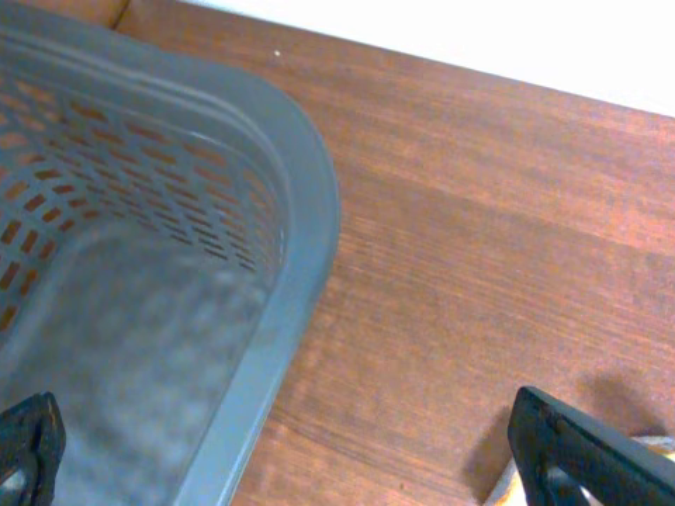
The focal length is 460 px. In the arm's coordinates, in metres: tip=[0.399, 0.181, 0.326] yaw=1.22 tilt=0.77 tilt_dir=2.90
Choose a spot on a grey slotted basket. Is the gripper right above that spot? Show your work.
Grey slotted basket: pixel (310, 224)
Spot straight below the gripper: (326, 402)
Gap right in the image ≈ 0.003 m
Gap up in the image ≈ 0.061 m
Image right, in the arm's axes = (cos(yaw), sin(yaw)) = (cos(1.22), sin(1.22)) = (0.344, 0.939)
Image up, in the arm's axes = (-sin(yaw), cos(yaw)) = (-0.939, 0.344)
Move = gap right * image right + gap up * image up = 0.003 * (0.344, 0.939) + 0.061 * (-0.939, 0.344) = (-0.056, 0.024) m
Target = tip + move = (0.399, 0.181) + (-0.056, 0.024) = (0.343, 0.205) m
Length of the move = sqrt((-0.056)^2 + 0.024^2) = 0.061 m
Lined up (within 0.02 m)? 0.061 >= 0.02, so no
